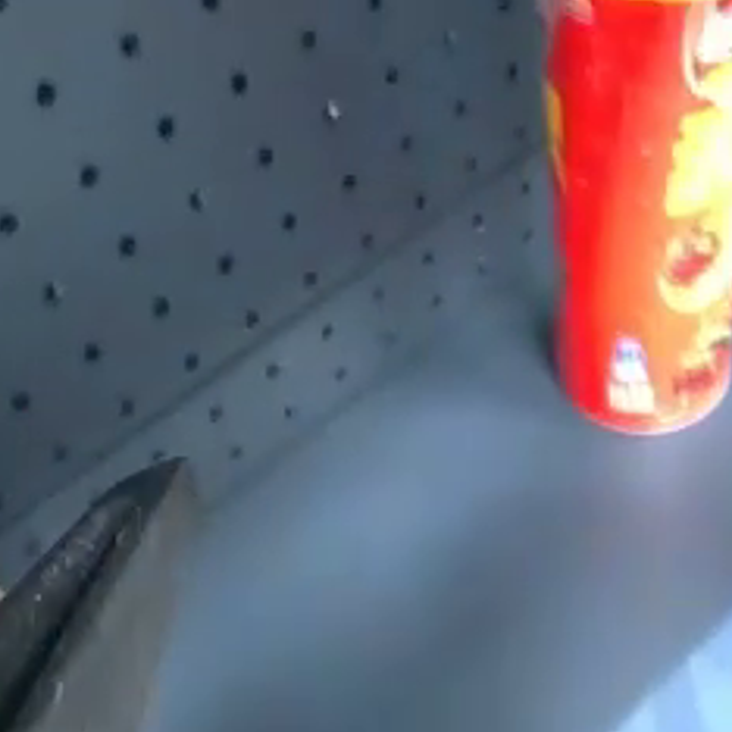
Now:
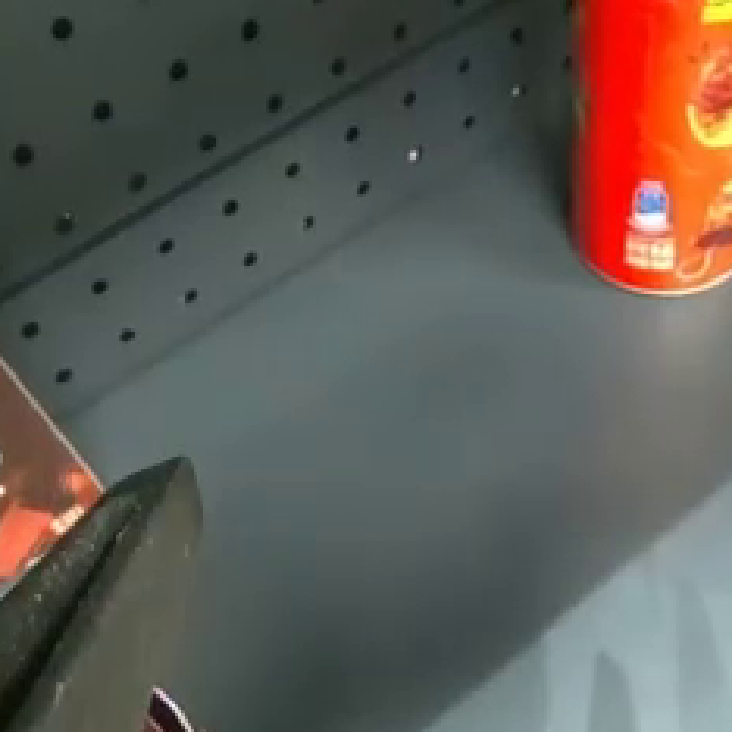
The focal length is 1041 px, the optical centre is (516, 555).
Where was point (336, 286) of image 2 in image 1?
[320, 468]
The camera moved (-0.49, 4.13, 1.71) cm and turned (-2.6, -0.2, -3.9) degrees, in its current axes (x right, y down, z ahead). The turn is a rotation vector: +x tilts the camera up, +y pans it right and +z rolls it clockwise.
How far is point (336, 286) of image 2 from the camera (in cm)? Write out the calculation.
In image 1: (320, 468)
Lens distortion: small
With the camera's turn undone = (320, 468) rotated by (2.6, 0.2, 3.9) degrees = (331, 407)
Disparity in y = 407 − 286 = 121 px
Pixels from centre = 407 − 555 = -148 px
Depth = (focal length × move down − pixels from centre × move ahead) / disparity = (1041 × 4.13 − (-148) × 1.71) / 121 = (4299.33 − (-253.08)) / 121 = 4552.41 / 121 = 37.6 cm
